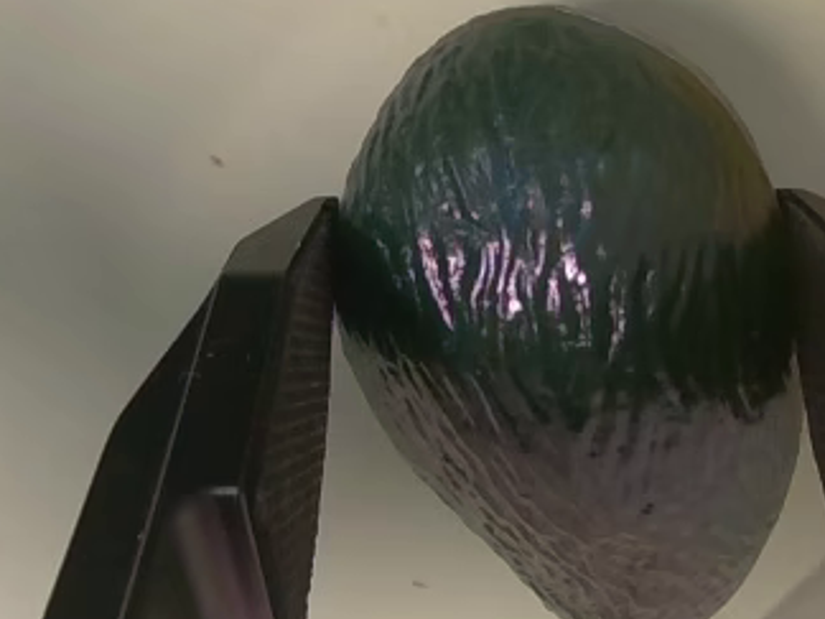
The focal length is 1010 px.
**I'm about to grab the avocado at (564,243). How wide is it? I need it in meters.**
The avocado at (564,243): about 0.070 m.

